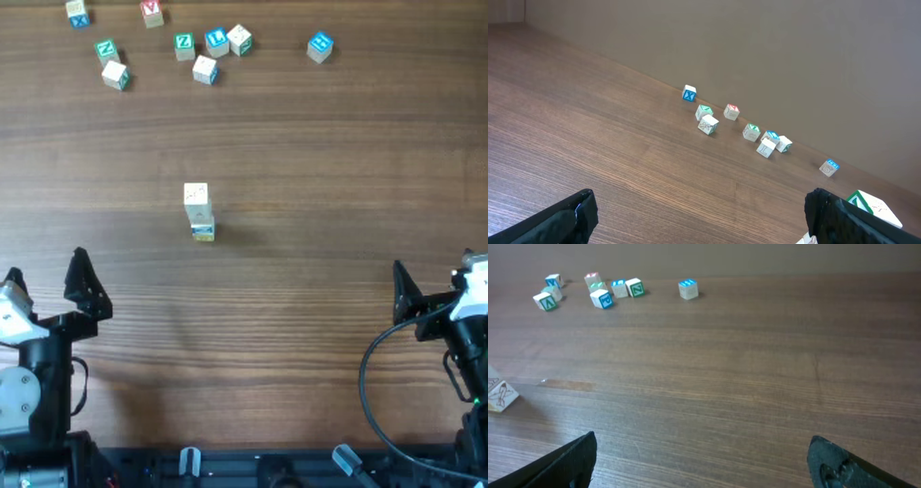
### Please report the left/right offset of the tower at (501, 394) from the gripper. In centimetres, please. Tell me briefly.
For the tower at (501, 394): 25 cm to the left.

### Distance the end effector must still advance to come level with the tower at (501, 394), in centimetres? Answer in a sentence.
It's 16 cm.

